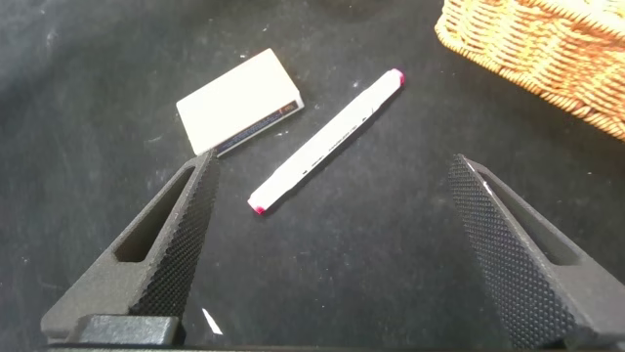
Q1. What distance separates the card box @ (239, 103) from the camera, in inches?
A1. 10

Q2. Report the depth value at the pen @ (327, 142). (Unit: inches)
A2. 9

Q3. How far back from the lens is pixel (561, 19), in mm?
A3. 173

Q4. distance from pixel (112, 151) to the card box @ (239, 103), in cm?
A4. 14

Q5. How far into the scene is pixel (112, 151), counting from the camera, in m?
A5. 0.30

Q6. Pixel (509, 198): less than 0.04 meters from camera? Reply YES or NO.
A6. NO

